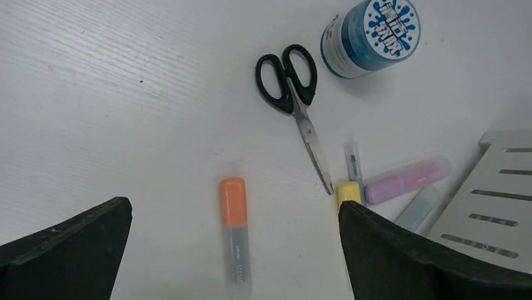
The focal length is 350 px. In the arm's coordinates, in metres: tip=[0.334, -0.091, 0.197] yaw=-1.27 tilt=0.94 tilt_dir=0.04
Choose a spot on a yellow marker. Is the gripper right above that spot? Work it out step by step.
Yellow marker: pixel (348, 191)
Where the gripper would land: (176, 186)
Error right in the image ~ 0.172 m
Error up in the image ~ -0.007 m
Image right, in the arm's axes = (cos(yaw), sin(yaw)) = (cos(-1.27), sin(-1.27)) = (0.296, -0.955)
Image up, in the arm's axes = (-sin(yaw), cos(yaw)) = (0.955, 0.296)
Move = error right * image right + error up * image up = 0.172 * (0.296, -0.955) + (-0.007) * (0.955, 0.296) = (0.044, -0.166) m
Goal = tip + move = (0.334, -0.091) + (0.044, -0.166) = (0.378, -0.257) m
Length of the move = sqrt(0.044**2 + (-0.166)**2) = 0.172 m
Lined up (within 0.02 m)? 0.172 >= 0.02, so no
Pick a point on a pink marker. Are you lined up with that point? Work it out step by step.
Pink marker: pixel (406, 179)
Where the gripper would land: (176, 186)
Error right in the image ~ 0.248 m
Error up in the image ~ 0.005 m
Image right, in the arm's axes = (cos(yaw), sin(yaw)) = (cos(-1.27), sin(-1.27)) = (0.296, -0.955)
Image up, in the arm's axes = (-sin(yaw), cos(yaw)) = (0.955, 0.296)
Move = error right * image right + error up * image up = 0.248 * (0.296, -0.955) + 0.005 * (0.955, 0.296) = (0.078, -0.235) m
Goal = tip + move = (0.334, -0.091) + (0.078, -0.235) = (0.412, -0.326) m
Length of the move = sqrt(0.078**2 + (-0.235)**2) = 0.248 m
Lined up (within 0.02 m)? 0.248 >= 0.02, so no
